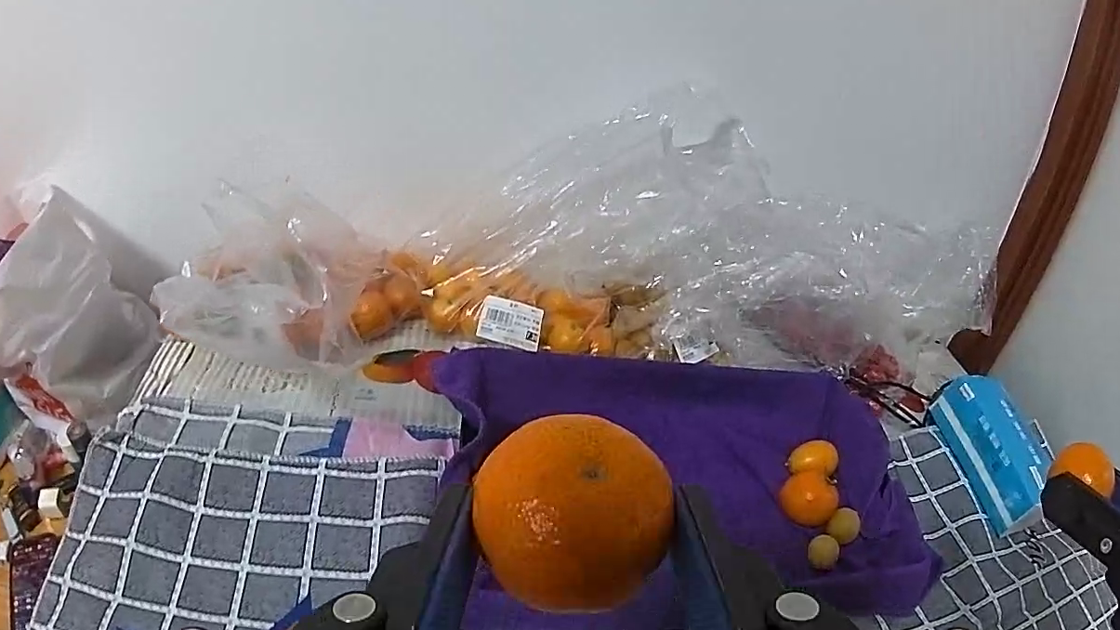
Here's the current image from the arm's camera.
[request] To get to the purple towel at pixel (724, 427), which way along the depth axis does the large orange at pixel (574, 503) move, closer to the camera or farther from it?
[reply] farther
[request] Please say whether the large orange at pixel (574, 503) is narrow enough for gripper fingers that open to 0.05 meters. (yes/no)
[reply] yes
